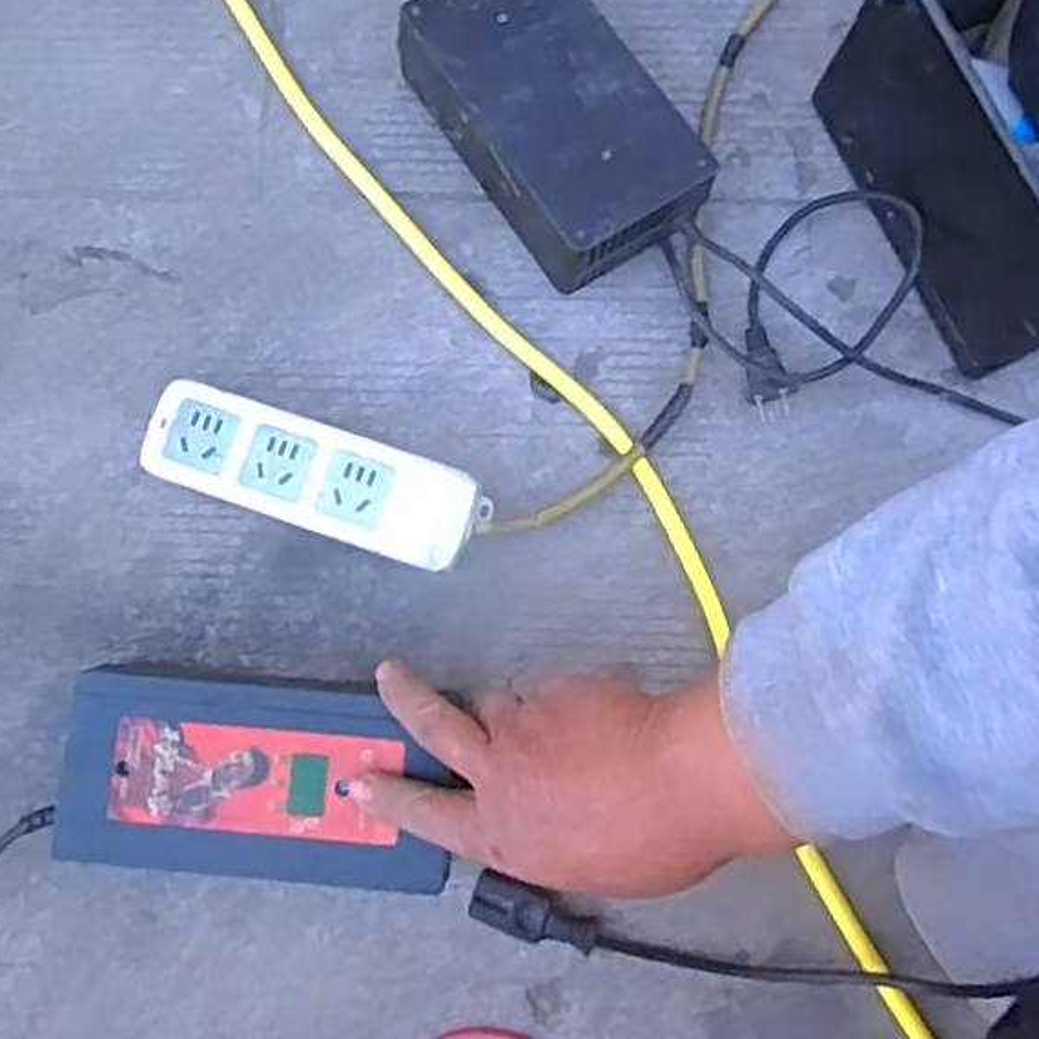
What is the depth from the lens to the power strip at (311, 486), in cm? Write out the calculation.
Edge pixels: (148, 422), (474, 531)
Actual size across the line of sight: about 17.6 cm
Size in the image = sqrt((474 - 148)^2 + (531 - 422)^2) = 344 px
Focal length: about 1020 px
Depth = focal length * actual size / size in the image = 1020 * 17.6 / 344 = 52.2 cm
